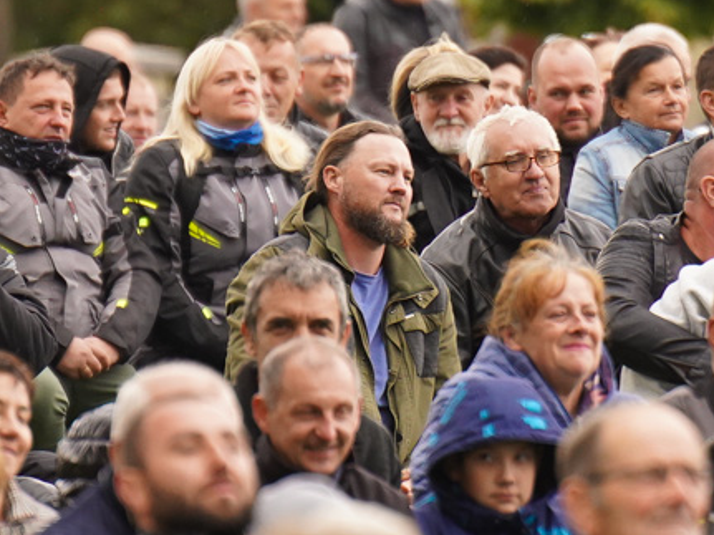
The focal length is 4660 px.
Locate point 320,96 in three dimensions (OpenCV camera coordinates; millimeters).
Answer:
(-159, -744, 20330)

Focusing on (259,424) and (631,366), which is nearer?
(259,424)

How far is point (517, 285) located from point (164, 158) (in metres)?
3.69

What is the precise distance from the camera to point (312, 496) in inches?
400

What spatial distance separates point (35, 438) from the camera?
15.7 m

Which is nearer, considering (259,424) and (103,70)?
(259,424)

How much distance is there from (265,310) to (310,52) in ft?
22.7

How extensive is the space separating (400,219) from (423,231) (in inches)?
93.3

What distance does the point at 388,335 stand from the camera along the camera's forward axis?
15196 mm

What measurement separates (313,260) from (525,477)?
5.28 feet

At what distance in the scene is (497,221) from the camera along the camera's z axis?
16.1 meters

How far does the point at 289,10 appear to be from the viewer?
2352 cm

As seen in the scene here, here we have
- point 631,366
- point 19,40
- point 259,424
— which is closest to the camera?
point 259,424

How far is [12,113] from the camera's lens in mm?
16867

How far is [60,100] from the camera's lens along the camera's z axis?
55.4 ft

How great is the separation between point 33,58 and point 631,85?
8.62 ft

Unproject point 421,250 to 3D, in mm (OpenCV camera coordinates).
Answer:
(244, -63, 17628)

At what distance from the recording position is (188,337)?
16.6 m

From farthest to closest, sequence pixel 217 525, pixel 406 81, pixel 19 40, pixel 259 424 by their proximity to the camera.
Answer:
pixel 19 40, pixel 406 81, pixel 259 424, pixel 217 525

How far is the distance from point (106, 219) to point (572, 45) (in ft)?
8.62

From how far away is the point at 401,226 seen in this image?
50.9 ft

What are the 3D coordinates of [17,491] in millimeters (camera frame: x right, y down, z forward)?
(-924, 609, 12686)

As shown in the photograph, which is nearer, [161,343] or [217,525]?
[217,525]
